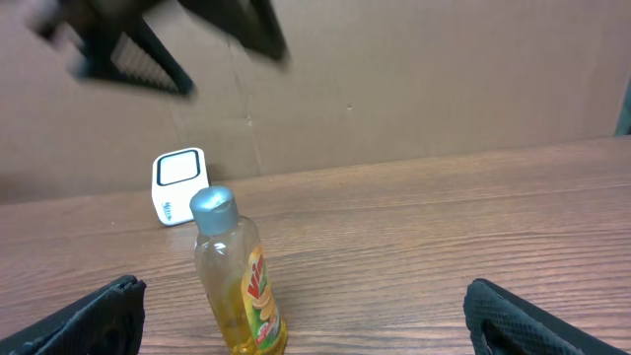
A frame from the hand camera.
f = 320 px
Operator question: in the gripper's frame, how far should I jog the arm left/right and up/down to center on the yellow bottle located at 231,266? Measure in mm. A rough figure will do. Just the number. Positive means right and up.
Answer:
[-59, -84]
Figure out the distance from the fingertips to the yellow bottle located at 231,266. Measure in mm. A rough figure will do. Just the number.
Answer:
151
